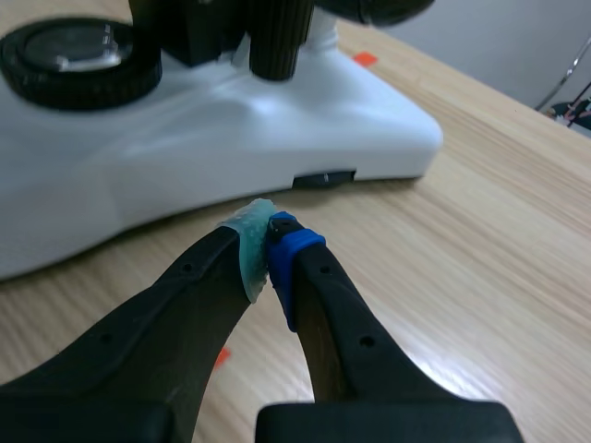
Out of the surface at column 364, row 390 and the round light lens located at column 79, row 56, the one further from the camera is the round light lens located at column 79, row 56.
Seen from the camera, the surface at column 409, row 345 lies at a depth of 7.4 inches.
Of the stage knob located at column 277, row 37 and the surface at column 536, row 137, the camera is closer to the stage knob located at column 277, row 37.
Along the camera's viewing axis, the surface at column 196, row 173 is 7.3 inches out.
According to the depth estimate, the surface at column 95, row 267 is 7.3 inches from the camera.
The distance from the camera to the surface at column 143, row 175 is 6.6 inches.
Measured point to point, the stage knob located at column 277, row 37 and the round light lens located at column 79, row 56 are 3.3 inches apart.
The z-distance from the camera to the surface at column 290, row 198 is 9.3 inches.
